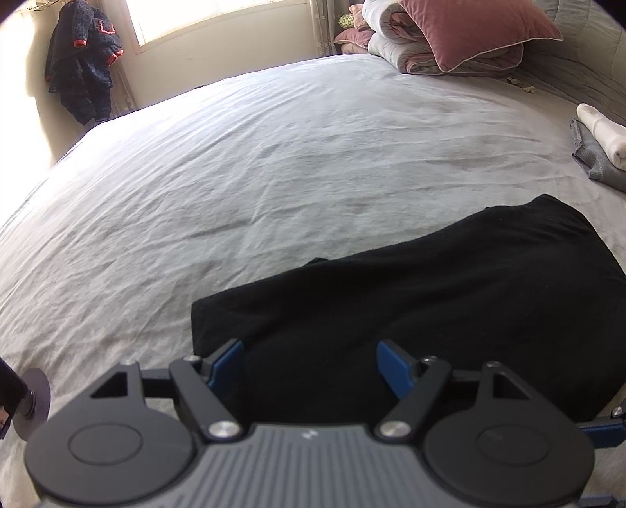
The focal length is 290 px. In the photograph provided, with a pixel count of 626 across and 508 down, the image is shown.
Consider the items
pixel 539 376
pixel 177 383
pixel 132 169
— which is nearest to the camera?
pixel 177 383

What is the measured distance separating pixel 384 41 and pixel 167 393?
47.11 inches

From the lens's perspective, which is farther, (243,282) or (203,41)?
(203,41)

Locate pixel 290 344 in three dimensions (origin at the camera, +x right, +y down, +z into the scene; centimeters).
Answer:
(-1.2, 4.4, 18.2)

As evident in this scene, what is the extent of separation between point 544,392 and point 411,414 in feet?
0.44

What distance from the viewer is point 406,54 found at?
0.69m

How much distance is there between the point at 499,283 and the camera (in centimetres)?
18.3

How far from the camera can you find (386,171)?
1.048 feet

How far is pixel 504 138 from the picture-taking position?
0.35 meters

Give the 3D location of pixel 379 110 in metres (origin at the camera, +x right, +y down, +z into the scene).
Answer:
(0.129, -0.306, 0.470)

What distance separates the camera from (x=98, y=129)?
1.09 m

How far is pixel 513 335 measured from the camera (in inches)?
6.15

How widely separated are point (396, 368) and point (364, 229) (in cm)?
16.3

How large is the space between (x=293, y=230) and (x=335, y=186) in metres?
0.08

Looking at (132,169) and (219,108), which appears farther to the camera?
(219,108)

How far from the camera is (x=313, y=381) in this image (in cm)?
16.3

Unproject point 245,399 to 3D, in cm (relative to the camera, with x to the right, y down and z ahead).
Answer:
(-3.8, 7.2, 15.7)

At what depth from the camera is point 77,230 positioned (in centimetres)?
37.4

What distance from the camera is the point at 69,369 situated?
0.648ft

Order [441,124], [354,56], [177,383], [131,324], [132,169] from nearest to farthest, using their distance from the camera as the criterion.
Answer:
1. [177,383]
2. [131,324]
3. [441,124]
4. [132,169]
5. [354,56]

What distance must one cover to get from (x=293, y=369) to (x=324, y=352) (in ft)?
0.07

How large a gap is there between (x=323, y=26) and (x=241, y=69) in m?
0.74

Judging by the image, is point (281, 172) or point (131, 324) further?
point (281, 172)
